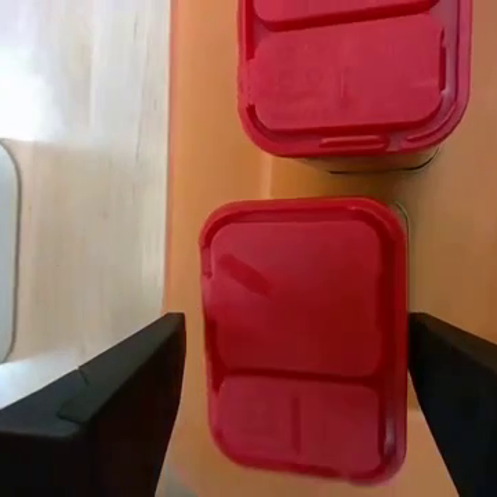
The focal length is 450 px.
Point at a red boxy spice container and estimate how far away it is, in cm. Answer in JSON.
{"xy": [303, 257], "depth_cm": 9.7}
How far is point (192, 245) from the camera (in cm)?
20.1
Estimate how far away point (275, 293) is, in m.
0.100
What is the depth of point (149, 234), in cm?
20.8
